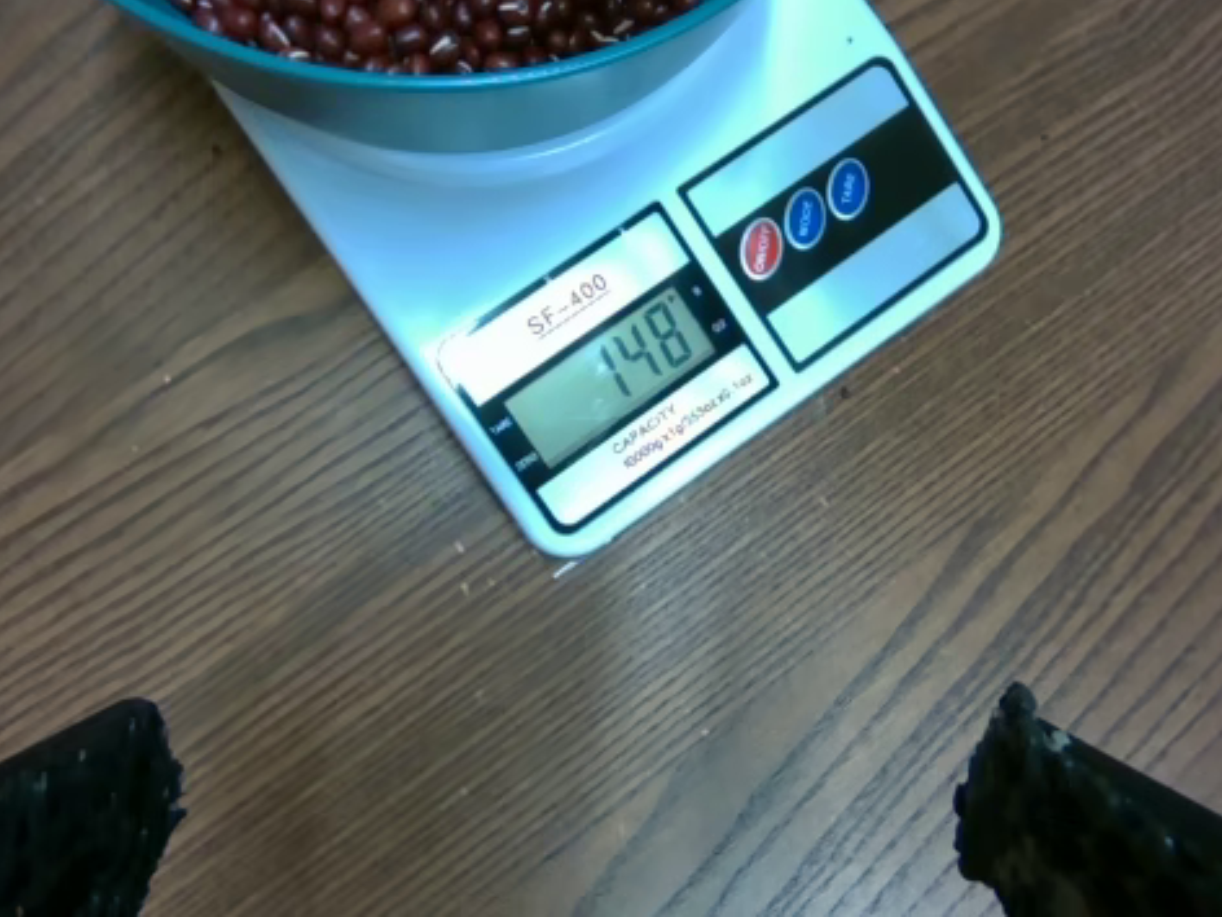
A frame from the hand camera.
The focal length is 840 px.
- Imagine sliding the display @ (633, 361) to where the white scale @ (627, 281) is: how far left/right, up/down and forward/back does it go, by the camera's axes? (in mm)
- left: 1mm, then up: 20mm, then back: 1mm
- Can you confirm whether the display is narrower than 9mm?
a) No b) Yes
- a
